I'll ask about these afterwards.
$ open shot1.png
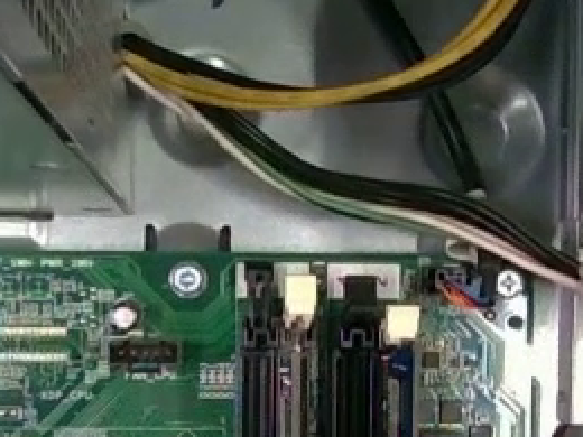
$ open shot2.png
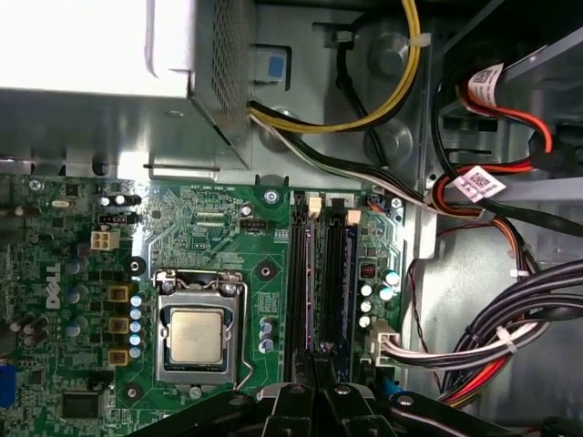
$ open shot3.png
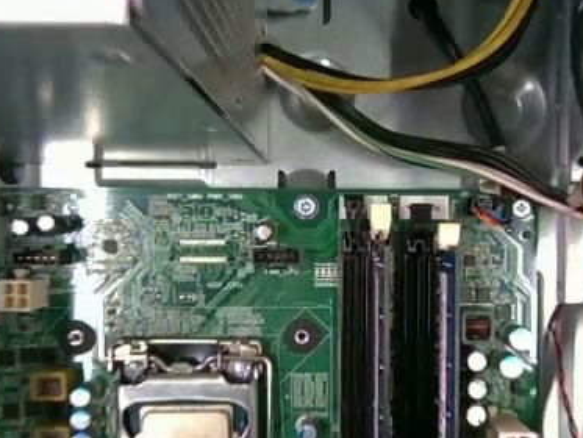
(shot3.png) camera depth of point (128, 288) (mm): 211
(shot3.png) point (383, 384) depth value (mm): 199
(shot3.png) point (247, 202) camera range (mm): 211
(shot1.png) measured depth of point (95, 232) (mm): 204
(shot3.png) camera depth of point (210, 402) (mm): 205
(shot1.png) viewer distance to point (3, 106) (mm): 94
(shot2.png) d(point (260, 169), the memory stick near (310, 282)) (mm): 73
